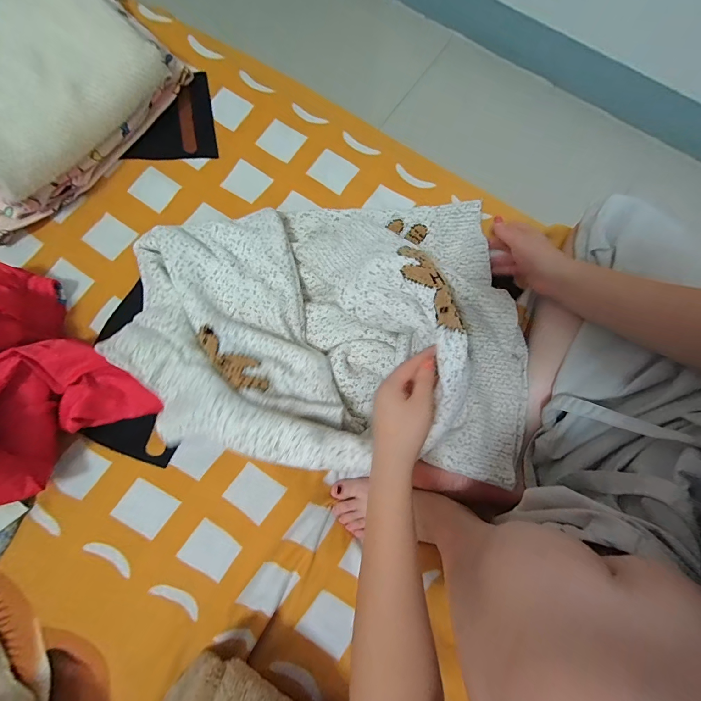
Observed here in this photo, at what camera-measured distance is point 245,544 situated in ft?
1.495

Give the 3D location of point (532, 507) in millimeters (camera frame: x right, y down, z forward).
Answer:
(185, 160, 351)

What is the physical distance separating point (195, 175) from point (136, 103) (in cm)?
11.6

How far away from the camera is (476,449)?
458mm

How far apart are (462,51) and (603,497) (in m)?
1.536

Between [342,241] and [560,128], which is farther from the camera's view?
[560,128]

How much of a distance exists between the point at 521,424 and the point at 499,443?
4.0 centimetres

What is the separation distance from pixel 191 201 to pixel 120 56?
0.198m

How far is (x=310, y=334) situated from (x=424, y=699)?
37.5 cm

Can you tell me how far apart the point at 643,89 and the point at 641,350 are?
3.969ft

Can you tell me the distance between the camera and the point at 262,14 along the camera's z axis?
1773 millimetres

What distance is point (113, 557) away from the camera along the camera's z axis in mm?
451

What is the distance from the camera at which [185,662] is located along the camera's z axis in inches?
16.54

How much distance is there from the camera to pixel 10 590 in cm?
43.9

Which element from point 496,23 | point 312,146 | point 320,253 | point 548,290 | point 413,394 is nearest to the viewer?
point 413,394

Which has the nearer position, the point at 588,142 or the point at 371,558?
the point at 371,558

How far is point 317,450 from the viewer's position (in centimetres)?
37.0

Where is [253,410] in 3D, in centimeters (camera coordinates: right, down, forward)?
(-11.1, 6.9, 39.2)

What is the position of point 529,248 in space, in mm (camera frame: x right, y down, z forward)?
(220, -125, 424)

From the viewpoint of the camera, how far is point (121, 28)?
1.588 feet

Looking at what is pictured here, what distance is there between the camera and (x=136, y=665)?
0.419m

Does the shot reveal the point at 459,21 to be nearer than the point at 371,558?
No

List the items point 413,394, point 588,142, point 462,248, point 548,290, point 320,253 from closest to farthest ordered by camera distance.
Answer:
point 413,394, point 548,290, point 320,253, point 462,248, point 588,142
